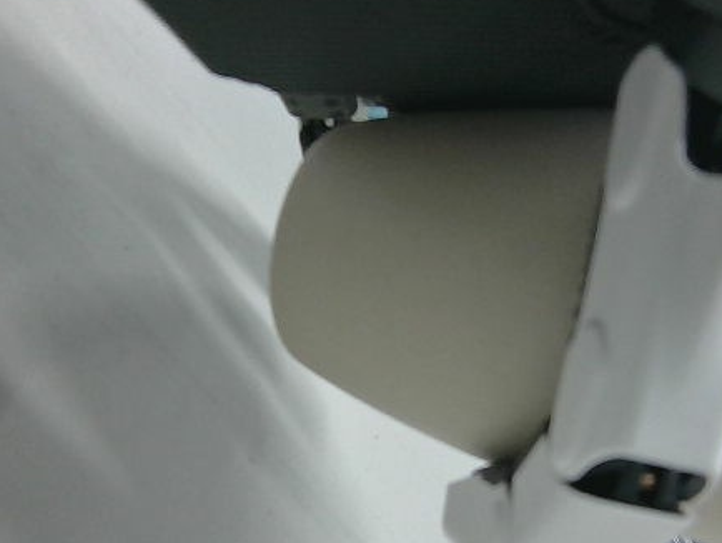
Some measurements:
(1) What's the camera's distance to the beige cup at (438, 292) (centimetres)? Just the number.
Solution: 11.2
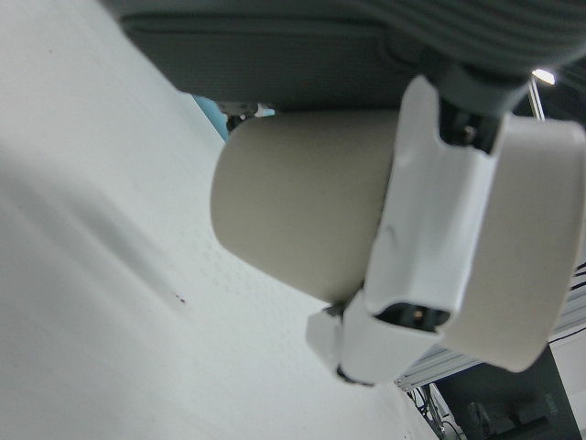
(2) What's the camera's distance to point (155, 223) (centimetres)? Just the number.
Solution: 32.9
